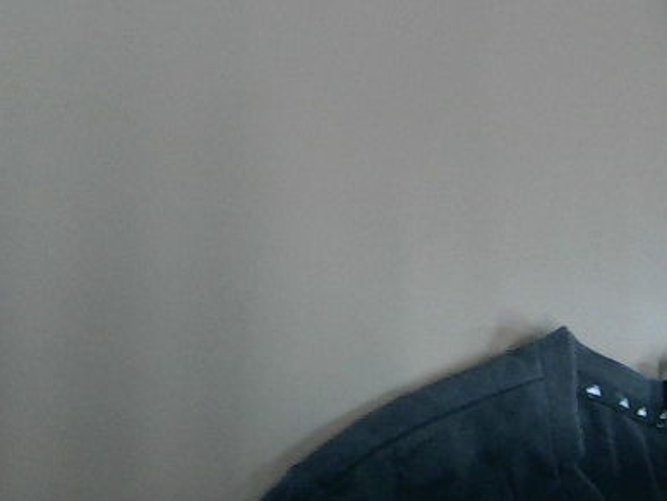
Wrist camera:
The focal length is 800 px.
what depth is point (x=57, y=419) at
Looks like 195 mm.
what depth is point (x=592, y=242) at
Looks like 351 mm.
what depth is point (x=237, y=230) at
Looks like 241 mm.
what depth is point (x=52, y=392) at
Looks like 196 mm.
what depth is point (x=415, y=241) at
Looks like 285 mm.
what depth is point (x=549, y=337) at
Looks like 291 mm.
